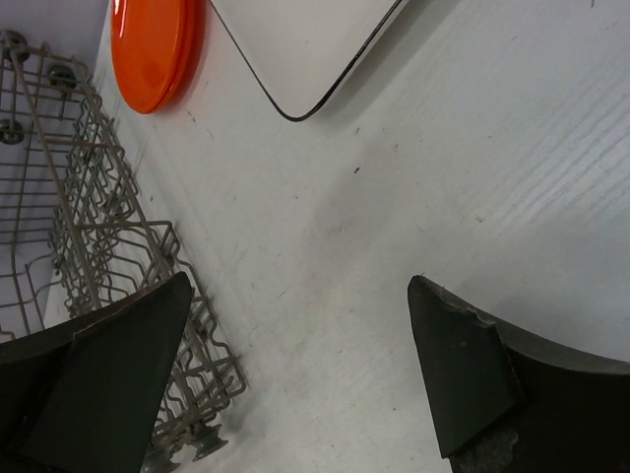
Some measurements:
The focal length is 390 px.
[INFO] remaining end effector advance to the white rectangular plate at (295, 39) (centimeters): 16.9
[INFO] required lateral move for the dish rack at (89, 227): left
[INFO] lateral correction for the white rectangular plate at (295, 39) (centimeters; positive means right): -0.7
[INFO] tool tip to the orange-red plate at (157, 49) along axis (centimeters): 26.4
